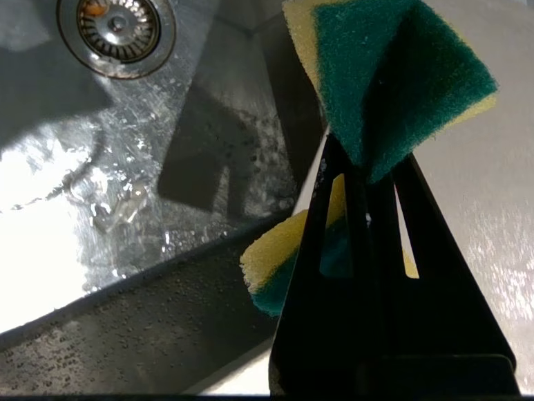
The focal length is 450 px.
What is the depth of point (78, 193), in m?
0.443
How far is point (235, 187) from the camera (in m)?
0.540
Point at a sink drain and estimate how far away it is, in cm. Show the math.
Position in the image: (114, 11)
Edges: (59, 22), (174, 22)
Apparent size = 174 - 59 = 115 px
Actual size ≈ 11.6 cm
Depth = focal length · actual size / apparent size = 450 · 11.6 / 115 = 45.4 cm
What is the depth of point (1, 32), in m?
0.420
